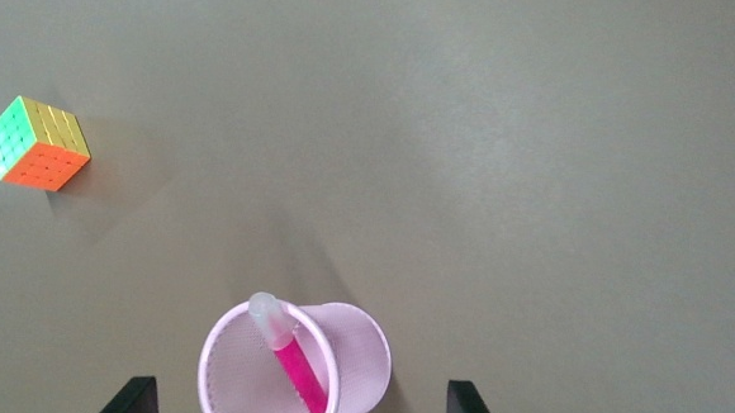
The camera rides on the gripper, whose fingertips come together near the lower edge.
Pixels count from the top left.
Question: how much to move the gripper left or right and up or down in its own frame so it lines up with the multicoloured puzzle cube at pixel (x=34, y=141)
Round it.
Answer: Left: 26 cm / up: 11 cm

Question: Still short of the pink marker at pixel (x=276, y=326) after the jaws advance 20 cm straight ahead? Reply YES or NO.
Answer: NO

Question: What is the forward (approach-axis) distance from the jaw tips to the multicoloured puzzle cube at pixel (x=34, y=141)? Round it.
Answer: Approximately 29 cm

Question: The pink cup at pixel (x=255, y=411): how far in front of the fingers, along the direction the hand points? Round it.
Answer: Approximately 14 cm

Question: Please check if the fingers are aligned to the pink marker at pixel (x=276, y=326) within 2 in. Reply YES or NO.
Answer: YES

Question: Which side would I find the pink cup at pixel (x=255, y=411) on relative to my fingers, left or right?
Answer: Left

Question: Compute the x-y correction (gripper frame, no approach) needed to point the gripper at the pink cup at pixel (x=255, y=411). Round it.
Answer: Left: 4 cm / down: 7 cm

